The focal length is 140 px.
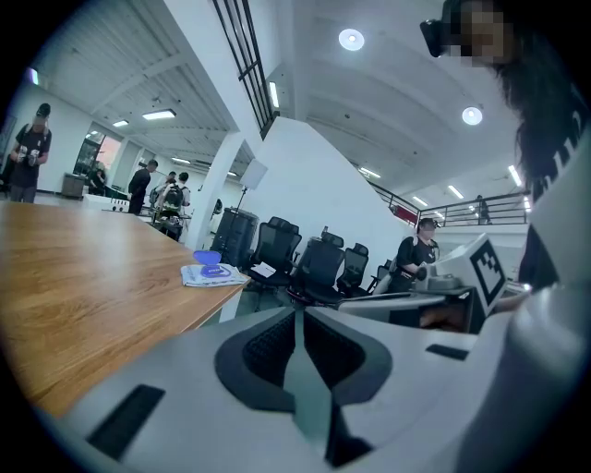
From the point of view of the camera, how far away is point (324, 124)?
4664 millimetres

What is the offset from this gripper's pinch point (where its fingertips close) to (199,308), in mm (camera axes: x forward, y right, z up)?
(179, -260, -128)

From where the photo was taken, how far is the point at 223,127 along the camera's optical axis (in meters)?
2.384

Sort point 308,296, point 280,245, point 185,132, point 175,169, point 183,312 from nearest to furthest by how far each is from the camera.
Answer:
point 183,312, point 308,296, point 280,245, point 185,132, point 175,169

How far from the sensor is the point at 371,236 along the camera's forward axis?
2.946 metres

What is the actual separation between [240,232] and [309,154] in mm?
2302

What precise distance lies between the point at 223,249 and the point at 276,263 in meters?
0.906

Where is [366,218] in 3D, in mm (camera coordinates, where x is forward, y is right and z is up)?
(2954, 1536, 422)

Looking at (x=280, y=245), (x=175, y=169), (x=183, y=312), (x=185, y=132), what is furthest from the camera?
(x=175, y=169)

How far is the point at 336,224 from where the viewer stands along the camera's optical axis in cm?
290.2

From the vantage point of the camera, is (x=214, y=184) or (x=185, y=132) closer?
(x=214, y=184)

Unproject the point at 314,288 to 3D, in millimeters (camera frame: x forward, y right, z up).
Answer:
(1676, 204, -645)

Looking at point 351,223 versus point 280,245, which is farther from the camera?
point 351,223

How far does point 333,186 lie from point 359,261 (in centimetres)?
172.0

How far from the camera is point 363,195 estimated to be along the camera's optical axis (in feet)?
9.737

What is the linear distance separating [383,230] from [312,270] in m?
2.150

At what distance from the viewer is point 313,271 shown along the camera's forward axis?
197.3cm

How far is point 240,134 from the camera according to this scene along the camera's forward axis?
2.081 m

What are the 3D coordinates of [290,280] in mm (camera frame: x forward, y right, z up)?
(1719, -96, -549)

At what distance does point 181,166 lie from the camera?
4474mm

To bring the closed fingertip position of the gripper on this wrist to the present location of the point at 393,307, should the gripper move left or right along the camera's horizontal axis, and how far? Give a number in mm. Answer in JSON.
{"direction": "right", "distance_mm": 77}

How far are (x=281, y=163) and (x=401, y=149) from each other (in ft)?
15.959

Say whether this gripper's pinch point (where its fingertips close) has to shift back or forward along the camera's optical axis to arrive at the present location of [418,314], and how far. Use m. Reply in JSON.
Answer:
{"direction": "back", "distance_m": 0.021}

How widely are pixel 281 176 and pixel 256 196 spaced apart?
26.91 inches

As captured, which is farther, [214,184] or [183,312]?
[214,184]

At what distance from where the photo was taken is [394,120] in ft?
10.254

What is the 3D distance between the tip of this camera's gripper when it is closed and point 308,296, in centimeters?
159.3
